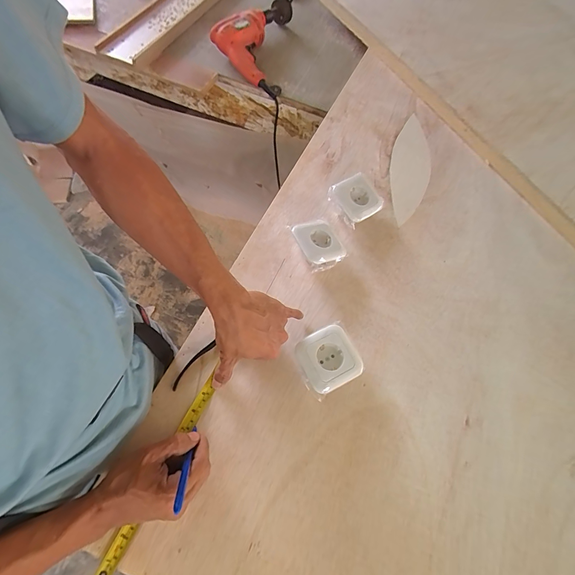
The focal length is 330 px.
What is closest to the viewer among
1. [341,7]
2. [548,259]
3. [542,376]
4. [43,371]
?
[43,371]

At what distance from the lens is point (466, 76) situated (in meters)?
0.732

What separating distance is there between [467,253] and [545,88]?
46.7cm

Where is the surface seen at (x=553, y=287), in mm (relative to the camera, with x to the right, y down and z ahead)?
(467, 0, 581)

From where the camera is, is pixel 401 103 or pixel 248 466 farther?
pixel 401 103

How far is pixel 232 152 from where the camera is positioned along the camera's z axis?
1.075 m

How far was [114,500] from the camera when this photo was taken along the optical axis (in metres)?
0.344

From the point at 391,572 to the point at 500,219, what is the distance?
1.951 ft

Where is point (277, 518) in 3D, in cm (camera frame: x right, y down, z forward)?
(-1.3, 28.5, 40.9)

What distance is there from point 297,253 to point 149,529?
1.429 feet

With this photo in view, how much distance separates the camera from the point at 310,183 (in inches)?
25.77

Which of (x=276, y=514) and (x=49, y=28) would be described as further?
(x=276, y=514)

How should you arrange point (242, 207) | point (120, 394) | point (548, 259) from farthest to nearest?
1. point (242, 207)
2. point (548, 259)
3. point (120, 394)

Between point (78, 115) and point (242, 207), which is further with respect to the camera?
point (242, 207)

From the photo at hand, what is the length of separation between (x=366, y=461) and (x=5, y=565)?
1.266 ft

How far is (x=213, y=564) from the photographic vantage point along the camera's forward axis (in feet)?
1.249

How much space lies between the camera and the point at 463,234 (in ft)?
2.017

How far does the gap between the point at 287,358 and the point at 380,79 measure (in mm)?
718

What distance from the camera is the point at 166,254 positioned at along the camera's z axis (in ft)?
1.239

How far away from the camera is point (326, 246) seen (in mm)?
558

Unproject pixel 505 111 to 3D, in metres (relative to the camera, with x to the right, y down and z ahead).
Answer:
(0.465, -0.376, 0.705)

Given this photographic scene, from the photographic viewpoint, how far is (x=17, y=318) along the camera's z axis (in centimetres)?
24.7

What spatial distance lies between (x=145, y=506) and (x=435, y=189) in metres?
0.695
